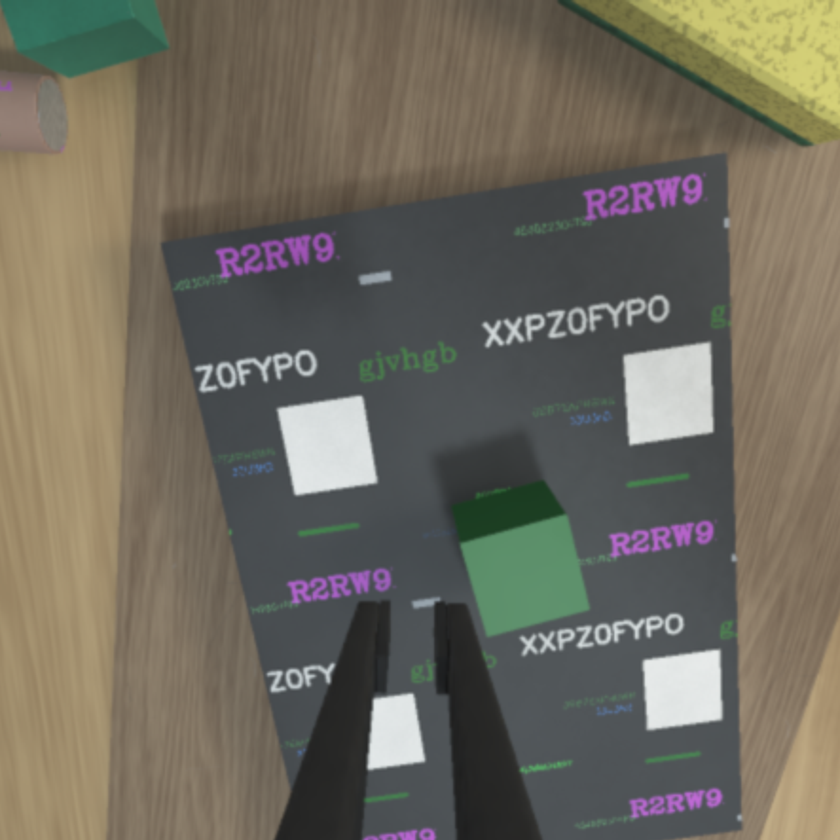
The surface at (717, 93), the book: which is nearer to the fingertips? book
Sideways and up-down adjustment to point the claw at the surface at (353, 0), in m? left 0.019 and up 0.139
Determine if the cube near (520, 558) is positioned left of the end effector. No.
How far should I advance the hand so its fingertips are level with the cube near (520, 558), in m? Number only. 0.064
